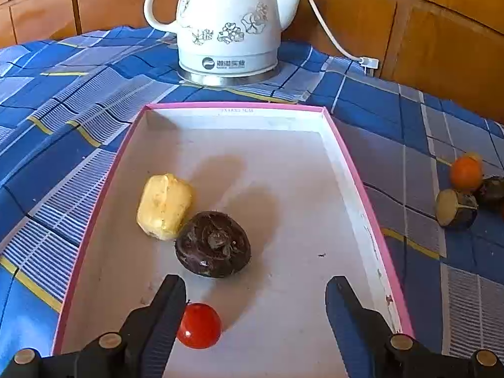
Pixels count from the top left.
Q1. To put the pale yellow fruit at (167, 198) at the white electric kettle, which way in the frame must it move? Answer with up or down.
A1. up

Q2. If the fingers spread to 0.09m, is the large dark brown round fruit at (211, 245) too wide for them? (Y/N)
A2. N

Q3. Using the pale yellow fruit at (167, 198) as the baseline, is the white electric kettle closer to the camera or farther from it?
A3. farther

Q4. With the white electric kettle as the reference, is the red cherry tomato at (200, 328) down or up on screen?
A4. down

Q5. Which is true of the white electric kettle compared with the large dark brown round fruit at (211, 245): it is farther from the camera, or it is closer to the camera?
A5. farther

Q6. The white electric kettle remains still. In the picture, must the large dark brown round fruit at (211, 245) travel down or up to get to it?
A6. up

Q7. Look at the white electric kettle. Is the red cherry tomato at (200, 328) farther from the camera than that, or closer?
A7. closer

